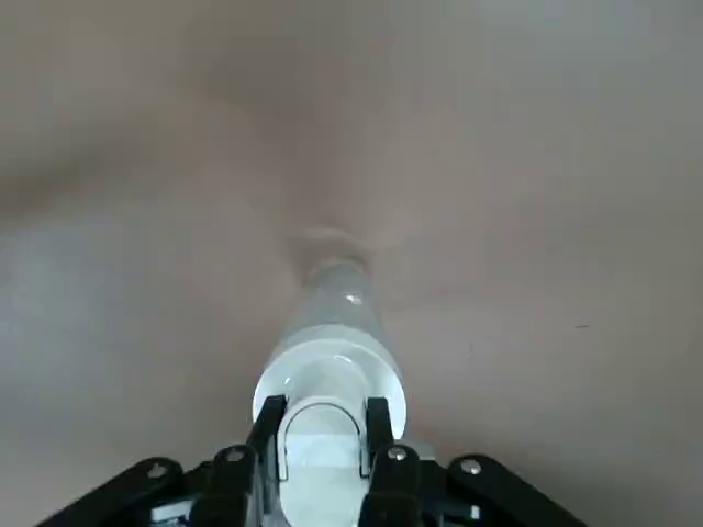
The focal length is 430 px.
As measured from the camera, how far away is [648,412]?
396mm

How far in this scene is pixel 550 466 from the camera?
40.6 cm

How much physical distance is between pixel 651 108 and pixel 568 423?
0.291m

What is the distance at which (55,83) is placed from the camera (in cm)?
36.7

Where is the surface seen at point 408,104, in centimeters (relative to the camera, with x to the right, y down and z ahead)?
(4.7, -13.8, 36.3)

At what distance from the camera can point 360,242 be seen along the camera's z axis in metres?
0.380

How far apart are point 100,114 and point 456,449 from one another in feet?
1.466

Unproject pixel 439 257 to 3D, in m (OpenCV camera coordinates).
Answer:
(0.078, -0.007, 0.381)

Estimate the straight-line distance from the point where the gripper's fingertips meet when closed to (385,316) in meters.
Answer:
0.237

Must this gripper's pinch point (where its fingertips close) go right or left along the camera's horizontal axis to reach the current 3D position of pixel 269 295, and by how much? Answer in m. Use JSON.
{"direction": "left", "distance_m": 0.067}

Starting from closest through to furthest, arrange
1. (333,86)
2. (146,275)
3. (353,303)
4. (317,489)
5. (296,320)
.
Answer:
(317,489) → (296,320) → (353,303) → (333,86) → (146,275)

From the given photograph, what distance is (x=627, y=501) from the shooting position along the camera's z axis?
40.9 cm

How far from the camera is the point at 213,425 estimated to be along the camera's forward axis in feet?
1.337

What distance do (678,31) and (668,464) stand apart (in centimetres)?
38.9

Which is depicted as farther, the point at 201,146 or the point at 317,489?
the point at 201,146

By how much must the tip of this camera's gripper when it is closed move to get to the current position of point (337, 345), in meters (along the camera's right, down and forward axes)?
(0.002, -0.023, 0.014)

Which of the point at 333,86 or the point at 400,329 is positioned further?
the point at 400,329

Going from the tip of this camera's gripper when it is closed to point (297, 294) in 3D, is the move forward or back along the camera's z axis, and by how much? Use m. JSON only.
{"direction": "forward", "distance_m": 0.232}

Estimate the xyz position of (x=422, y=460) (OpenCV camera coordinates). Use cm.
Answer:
(1.9, 5.2, 11.3)

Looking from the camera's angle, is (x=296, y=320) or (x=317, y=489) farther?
(x=296, y=320)

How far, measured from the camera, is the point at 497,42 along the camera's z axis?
0.355 m

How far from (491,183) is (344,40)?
0.176m

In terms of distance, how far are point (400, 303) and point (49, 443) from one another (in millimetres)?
369

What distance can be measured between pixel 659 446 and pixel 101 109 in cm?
59.8

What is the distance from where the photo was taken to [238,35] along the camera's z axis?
359 millimetres

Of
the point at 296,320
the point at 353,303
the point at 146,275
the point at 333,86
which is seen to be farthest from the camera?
the point at 146,275

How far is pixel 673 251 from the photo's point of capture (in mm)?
375
